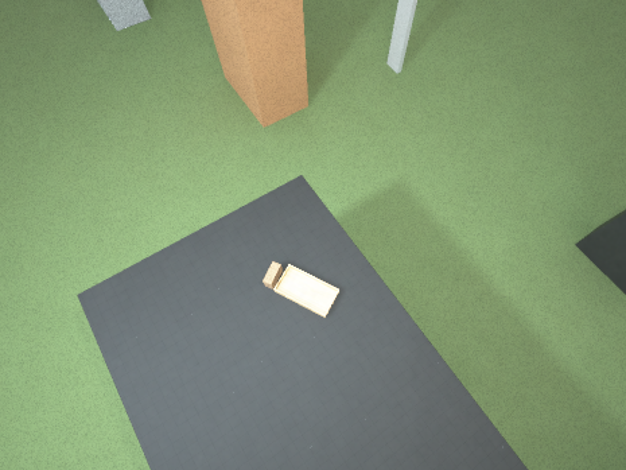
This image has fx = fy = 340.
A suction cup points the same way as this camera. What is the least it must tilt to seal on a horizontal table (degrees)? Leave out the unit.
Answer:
26
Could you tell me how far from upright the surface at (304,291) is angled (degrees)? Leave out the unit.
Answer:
90
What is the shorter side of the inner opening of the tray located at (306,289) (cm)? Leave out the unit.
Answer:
7.9
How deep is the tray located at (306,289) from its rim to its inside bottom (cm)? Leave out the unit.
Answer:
1.8
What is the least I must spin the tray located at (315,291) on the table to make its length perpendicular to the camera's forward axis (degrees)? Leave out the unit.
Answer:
29
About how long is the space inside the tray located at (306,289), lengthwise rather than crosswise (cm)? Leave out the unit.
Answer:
15.7
